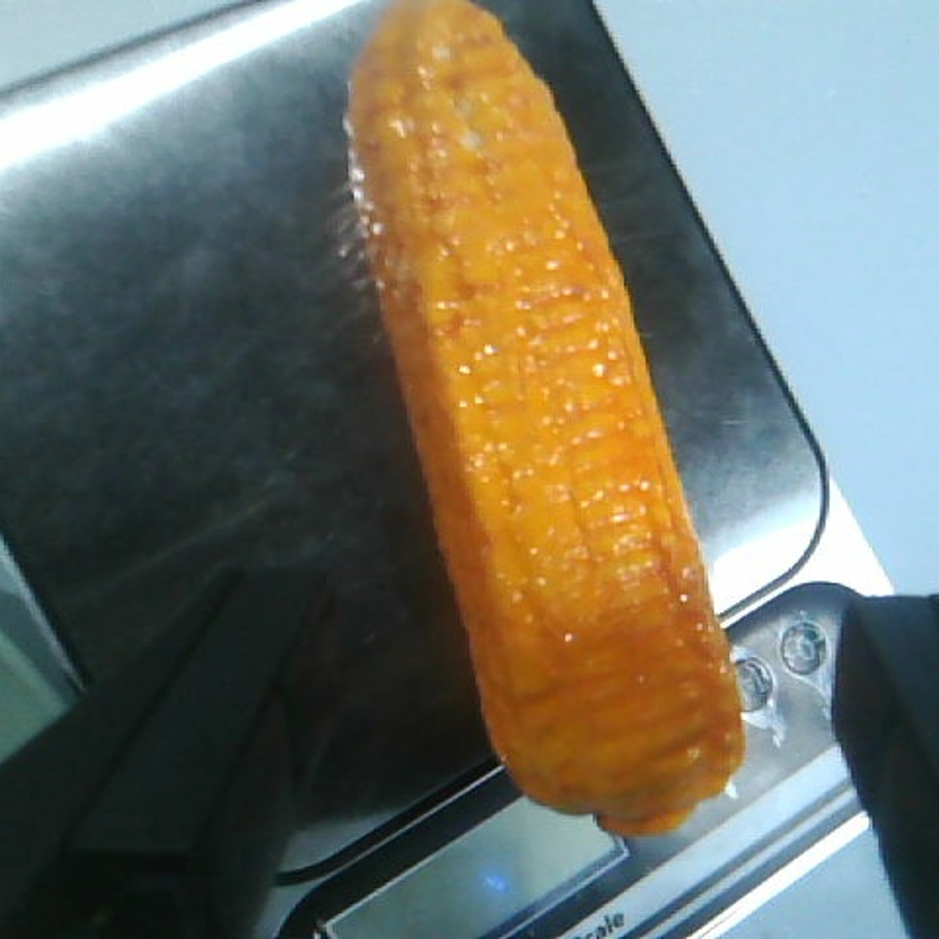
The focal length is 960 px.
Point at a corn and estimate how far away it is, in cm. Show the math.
Location: (564, 529)
Edge pixels: (417, 445), (650, 385)
Span in pixels = sqrt((650 - 417)^2 + (445 - 385)^2) = 241 px
Real span: about 3.7 cm
Depth = focal length * real span / span in pixels = 960 * 3.7 / 241 = 14.7 cm
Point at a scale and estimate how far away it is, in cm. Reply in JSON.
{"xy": [186, 405], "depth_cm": 16.3}
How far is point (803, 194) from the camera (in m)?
0.240
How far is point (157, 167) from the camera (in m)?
0.165
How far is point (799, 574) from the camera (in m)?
0.202
